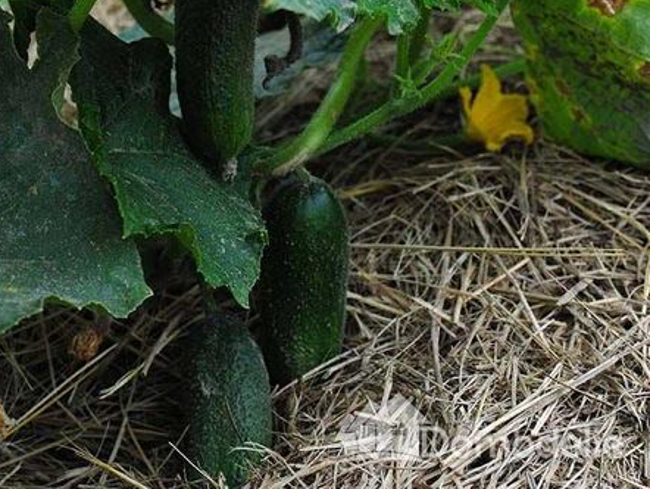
Q1. Give me the range from the camera to the hanging cucumber at 216,59. No need to be exact.
A1. The depth is 87cm.

Q2. Give me the range from the camera to the plant stem at 450,67. No need to be exact.
A2. The depth is 93cm.

Q3. Give me the range from the camera to the green foliage at 159,162. No need to be exact.
A3. The depth is 86cm.

Q4. Give me the range from the camera to the spot at pixel 405,206. No need to be exact.
A4. The depth is 105cm.

Q5. Give me the range from the camera to the spot at pixel 597,292. No need to be exact.
A5. The depth is 97cm.

Q6. Give me the range from the camera to the spot at pixel 571,164. No need to be exact.
A6. The depth is 107cm.

Q7. what is distance of the yellow flower at 494,114 to the camera
No need to be exact.
A7. Roughly 108cm.

Q8. Say the depth of the spot at pixel 527,320. No need to be exact.
A8. Around 95cm.

